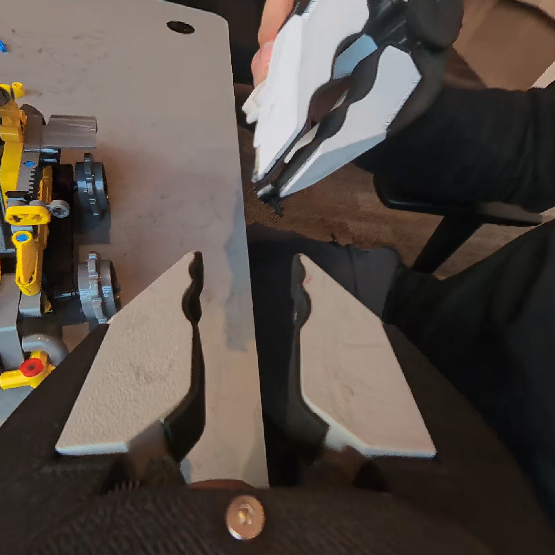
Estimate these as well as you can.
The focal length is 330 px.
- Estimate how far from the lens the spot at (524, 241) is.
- 29.0 centimetres
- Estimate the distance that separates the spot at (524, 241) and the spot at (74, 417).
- 33.6 centimetres
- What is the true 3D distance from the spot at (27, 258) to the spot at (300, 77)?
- 13.4 centimetres
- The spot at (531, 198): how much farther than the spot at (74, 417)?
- 32.6 centimetres
